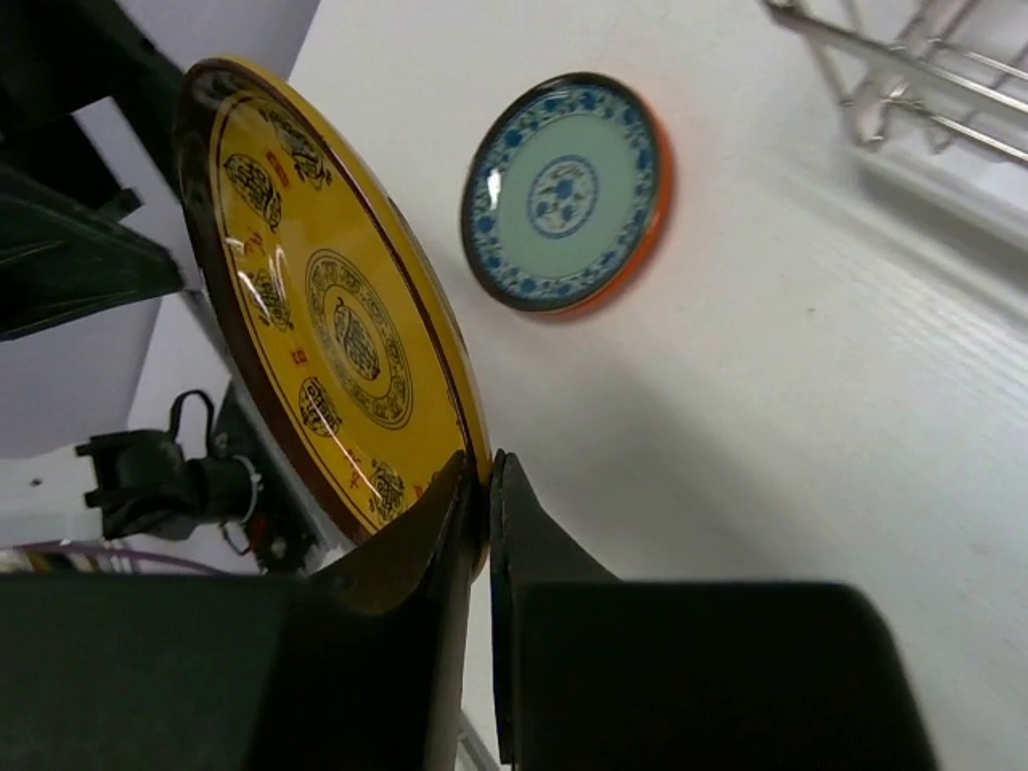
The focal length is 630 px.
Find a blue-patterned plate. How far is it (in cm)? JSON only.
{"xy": [569, 180], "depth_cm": 39.9}
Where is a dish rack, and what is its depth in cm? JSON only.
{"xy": [926, 76], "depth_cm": 26.5}
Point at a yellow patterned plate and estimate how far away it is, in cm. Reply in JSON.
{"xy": [338, 322], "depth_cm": 18.7}
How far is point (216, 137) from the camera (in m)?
0.172
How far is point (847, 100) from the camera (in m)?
0.307
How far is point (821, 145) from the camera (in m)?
0.314
